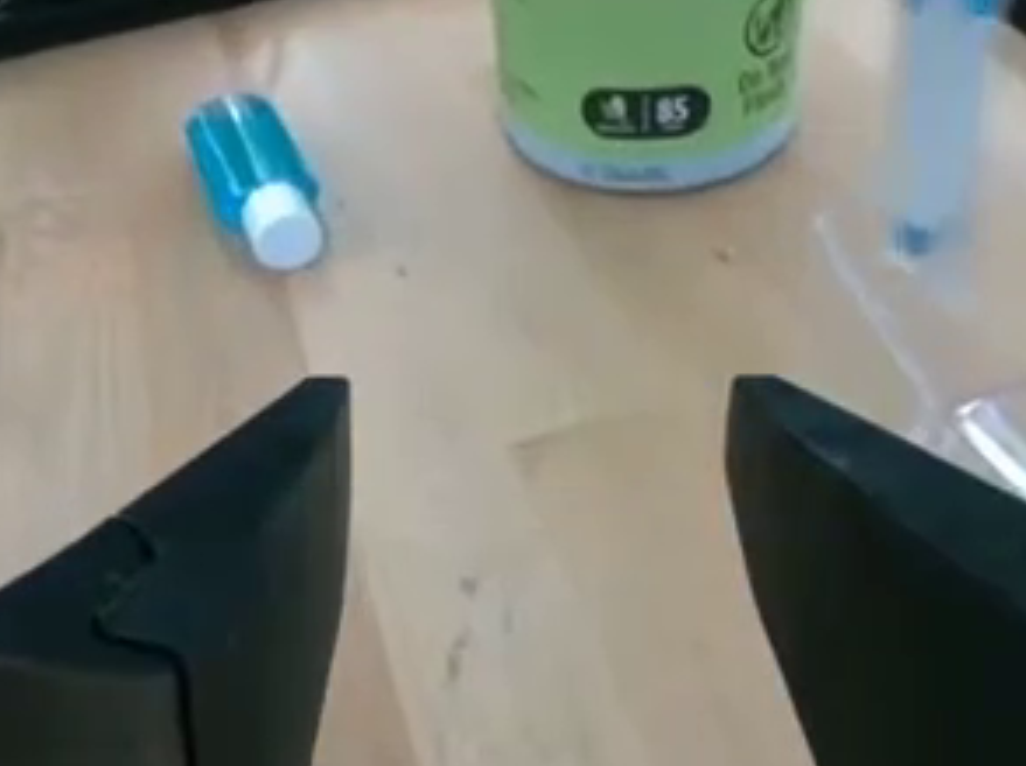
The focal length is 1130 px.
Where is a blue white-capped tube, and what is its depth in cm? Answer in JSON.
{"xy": [250, 162], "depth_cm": 39.6}
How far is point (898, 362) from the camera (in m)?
0.312
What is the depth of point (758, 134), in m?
0.377
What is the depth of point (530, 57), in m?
0.374
